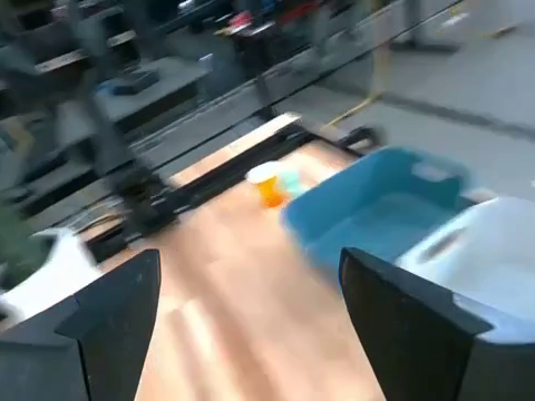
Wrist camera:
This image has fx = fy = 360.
Operator check: the white bin at [494, 255] left or right of TCP?
Right.
In gripper-forward terms, how far away is the white bin at [494, 255] from the tips?
Roughly 25.1 centimetres.
